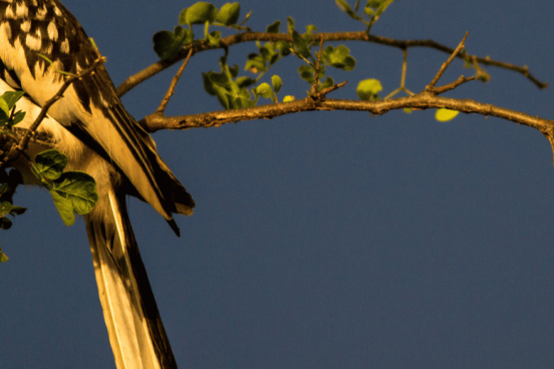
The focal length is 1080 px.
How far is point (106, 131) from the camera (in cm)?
75.4
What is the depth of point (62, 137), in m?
0.770
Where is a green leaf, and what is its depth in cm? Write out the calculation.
Pixel: (74, 195)
Endpoints: (63, 223), (83, 171)
Span in pixels = sqrt((83 - 63)^2 + (223 - 171)^2) = 56 px
Physical span: about 3.1 cm
Distance = focal length * physical span / span in pixels = 1080 * 3.1 / 56 = 59.8 cm
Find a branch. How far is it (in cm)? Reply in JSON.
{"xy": [425, 103], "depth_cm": 66.5}
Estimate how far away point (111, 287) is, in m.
0.777
